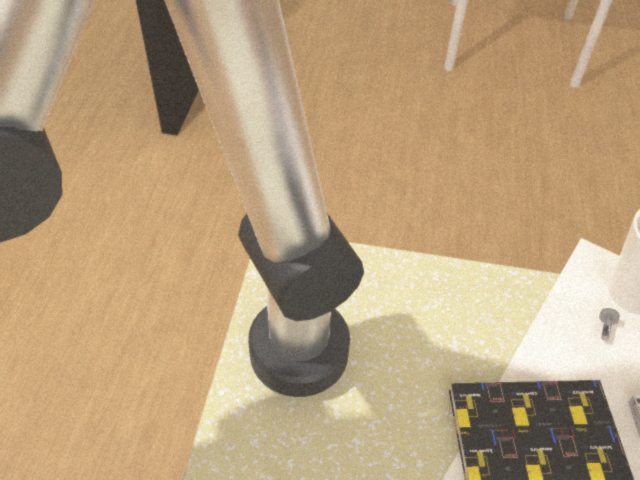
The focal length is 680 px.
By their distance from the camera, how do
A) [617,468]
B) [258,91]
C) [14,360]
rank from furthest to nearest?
[14,360] > [617,468] > [258,91]

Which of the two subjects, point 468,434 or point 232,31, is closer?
point 232,31

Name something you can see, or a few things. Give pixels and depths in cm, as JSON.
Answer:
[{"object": "bolt", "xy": [608, 321], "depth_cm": 68.9}]

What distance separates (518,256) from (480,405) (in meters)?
1.039

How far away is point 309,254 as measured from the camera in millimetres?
503

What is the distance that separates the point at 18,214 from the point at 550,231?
1.484m

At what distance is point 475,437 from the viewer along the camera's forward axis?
603 mm

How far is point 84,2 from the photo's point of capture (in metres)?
0.309

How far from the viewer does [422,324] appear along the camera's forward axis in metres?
0.697

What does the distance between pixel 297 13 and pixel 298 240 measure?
6.317ft

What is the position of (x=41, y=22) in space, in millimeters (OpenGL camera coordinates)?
(-124, 97, -301)

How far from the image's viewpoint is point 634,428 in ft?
2.062

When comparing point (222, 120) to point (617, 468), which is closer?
point (222, 120)

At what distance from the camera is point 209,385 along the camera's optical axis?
4.474 feet

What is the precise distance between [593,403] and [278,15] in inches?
18.59

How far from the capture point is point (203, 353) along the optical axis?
1411mm

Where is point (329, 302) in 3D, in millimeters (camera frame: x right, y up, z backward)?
(8, -51, -546)

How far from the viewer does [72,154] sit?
1787 millimetres
